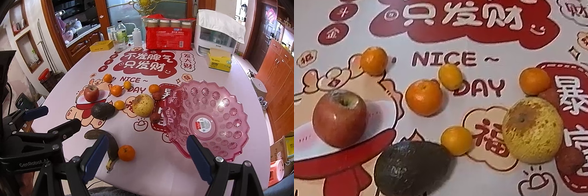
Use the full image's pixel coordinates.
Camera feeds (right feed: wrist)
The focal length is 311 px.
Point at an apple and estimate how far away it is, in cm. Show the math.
Pixel: (339, 118)
Opposite edges: (328, 145), (351, 91)
Apparent size = sqrt((351 - 328)**2 + (145 - 91)**2) = 59 px
Physical size ~ 6.5 cm
Depth = focal length * physical size / apparent size = 311 * 6.5 / 59 = 34.3 cm
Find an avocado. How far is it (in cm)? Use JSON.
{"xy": [412, 169], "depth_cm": 28.8}
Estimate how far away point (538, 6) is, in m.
0.523
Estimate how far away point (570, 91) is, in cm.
40.4
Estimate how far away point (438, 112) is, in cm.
38.1
